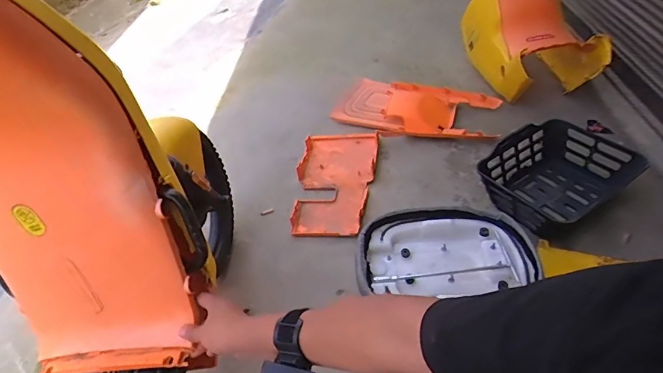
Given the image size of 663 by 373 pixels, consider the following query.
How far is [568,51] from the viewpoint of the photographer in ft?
4.604

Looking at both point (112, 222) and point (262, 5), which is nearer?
point (112, 222)

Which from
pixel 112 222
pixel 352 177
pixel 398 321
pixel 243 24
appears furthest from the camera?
pixel 243 24

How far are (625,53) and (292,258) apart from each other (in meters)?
1.253

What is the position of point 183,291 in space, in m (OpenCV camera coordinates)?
(-0.217, 0.154, 0.618)

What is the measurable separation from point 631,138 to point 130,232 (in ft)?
4.265

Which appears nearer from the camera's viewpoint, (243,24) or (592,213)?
(592,213)

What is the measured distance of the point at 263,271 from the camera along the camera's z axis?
1.048m

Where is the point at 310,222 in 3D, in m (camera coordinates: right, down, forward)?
(-0.056, 0.097, 1.139)

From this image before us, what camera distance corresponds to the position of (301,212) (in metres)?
1.165

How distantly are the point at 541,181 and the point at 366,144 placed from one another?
1.682 feet

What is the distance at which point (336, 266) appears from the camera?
3.288ft

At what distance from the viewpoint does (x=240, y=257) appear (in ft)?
3.530

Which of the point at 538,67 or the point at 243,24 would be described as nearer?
the point at 538,67

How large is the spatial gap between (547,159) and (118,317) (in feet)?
3.639

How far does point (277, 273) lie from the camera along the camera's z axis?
104.1 cm

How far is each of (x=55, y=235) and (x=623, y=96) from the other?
153.3 cm

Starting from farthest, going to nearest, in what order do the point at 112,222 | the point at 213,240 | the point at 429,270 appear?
the point at 213,240, the point at 429,270, the point at 112,222

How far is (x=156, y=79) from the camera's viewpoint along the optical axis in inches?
74.04

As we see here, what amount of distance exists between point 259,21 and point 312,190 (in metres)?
1.403

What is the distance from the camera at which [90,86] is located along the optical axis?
49.4cm

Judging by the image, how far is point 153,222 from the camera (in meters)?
0.573

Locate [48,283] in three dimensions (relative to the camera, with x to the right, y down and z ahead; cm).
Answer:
(-41.3, 14.2, 61.4)
